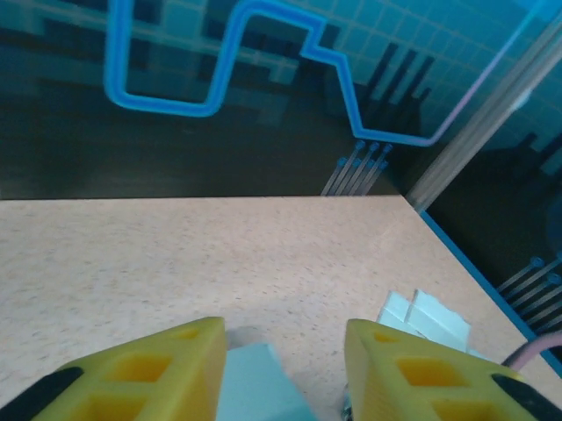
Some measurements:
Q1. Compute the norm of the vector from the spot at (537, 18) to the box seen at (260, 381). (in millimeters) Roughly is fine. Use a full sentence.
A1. The straight-line distance between the spot at (537, 18) and the box seen at (260, 381) is 688 mm.

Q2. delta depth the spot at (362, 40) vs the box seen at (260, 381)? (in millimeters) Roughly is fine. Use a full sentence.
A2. The spot at (362, 40) sits deeper in the scene than the box seen at (260, 381), by 147 mm.

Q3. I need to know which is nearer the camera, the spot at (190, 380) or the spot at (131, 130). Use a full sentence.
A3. Of the spot at (190, 380) and the spot at (131, 130), the lower depth value goes to the spot at (190, 380).

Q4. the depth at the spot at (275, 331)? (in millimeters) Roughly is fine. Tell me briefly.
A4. The camera depth at the spot at (275, 331) is 419 mm.

